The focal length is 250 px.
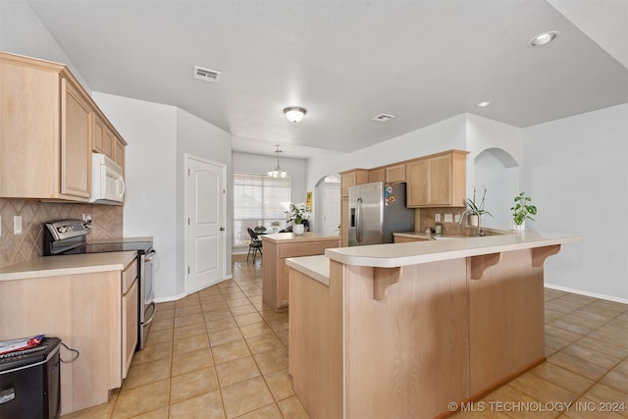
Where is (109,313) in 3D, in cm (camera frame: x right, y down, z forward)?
(-131, 67, 163)

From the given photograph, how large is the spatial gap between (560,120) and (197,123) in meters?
5.63

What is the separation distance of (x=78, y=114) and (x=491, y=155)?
5.63 m

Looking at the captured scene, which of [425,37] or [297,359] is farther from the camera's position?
[425,37]

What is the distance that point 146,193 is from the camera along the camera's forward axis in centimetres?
341

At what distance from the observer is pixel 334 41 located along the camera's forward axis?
214 cm

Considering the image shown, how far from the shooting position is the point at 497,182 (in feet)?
15.4

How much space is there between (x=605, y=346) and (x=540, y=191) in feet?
8.70

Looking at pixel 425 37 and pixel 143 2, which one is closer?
pixel 143 2

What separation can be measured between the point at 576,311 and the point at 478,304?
2.71 metres

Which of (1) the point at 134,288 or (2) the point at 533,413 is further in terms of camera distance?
(1) the point at 134,288

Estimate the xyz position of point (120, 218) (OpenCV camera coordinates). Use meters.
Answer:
(-2.47, 0.11, 3.25)

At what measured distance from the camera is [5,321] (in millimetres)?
1437

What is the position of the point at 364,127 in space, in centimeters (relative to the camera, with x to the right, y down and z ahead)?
(86, -141, 436)

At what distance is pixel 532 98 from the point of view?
325 centimetres

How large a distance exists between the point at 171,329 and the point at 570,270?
5.58 metres

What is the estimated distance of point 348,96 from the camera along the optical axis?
126 inches

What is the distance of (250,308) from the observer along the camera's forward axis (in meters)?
3.26

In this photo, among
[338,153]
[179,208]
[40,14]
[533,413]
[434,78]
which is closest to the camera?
[533,413]

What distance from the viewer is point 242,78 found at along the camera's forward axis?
2.76 m

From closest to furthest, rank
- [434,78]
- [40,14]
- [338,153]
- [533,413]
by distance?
[533,413] < [40,14] < [434,78] < [338,153]

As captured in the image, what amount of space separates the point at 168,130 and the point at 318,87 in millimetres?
2167

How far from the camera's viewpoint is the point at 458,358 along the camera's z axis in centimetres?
157
